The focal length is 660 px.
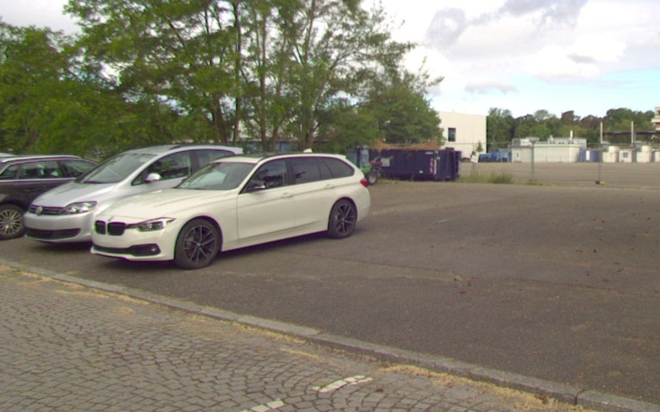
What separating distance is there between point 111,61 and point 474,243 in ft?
40.1

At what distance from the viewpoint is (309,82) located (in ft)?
69.1

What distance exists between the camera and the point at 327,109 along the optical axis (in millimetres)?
23706

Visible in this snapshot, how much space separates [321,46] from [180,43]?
7048 millimetres

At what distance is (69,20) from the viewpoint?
18829 millimetres

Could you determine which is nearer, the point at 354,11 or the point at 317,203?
the point at 317,203

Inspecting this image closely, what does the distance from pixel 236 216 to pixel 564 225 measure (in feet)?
19.6

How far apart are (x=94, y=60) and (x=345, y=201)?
35.7ft

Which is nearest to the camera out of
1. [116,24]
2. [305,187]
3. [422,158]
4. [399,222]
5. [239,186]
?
[239,186]

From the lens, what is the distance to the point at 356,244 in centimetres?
1055

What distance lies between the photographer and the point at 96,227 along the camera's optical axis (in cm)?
962

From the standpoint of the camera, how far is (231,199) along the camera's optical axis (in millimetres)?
9538

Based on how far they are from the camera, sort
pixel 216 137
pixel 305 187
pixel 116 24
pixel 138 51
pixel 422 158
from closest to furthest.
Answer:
pixel 305 187 → pixel 116 24 → pixel 138 51 → pixel 216 137 → pixel 422 158

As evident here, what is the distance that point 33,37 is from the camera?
18872mm

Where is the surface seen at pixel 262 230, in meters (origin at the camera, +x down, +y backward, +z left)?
(0.33, -9.86, 0.94)

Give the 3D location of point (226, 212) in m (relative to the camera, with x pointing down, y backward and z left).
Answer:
(0.07, -9.38, 1.37)

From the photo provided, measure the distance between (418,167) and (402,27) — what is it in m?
8.58

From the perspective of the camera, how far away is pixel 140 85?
21.1 meters

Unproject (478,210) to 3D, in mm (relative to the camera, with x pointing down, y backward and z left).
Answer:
(113, -14842, -3397)

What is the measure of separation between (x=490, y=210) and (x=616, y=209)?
280cm

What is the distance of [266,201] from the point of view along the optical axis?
9.91 metres

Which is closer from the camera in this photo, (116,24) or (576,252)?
(576,252)
